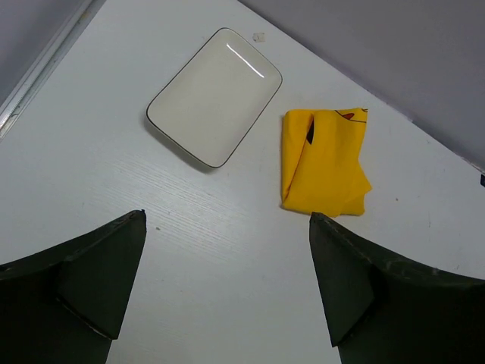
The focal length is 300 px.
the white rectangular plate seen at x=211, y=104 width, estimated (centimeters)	15.9
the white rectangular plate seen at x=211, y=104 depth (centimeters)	54.3
